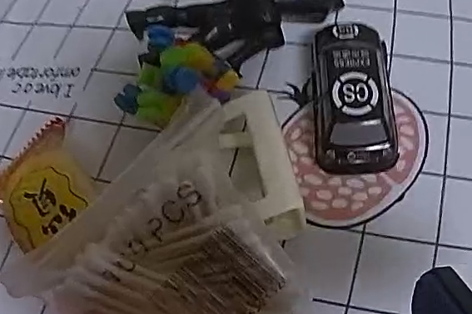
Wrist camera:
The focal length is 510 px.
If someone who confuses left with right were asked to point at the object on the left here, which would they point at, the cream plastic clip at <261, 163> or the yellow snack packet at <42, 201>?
the cream plastic clip
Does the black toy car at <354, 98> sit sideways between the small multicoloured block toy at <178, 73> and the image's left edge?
no
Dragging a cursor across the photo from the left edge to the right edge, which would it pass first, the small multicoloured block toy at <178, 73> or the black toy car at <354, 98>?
the small multicoloured block toy
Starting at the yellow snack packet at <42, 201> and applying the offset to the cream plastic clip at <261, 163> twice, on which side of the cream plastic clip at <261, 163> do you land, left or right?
right
